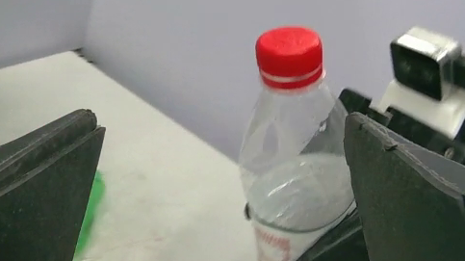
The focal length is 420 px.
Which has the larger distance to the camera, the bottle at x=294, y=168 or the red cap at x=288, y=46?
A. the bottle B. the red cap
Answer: A.
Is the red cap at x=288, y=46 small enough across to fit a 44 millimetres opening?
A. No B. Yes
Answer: B.
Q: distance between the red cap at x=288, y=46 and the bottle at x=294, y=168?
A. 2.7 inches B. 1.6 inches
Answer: A.
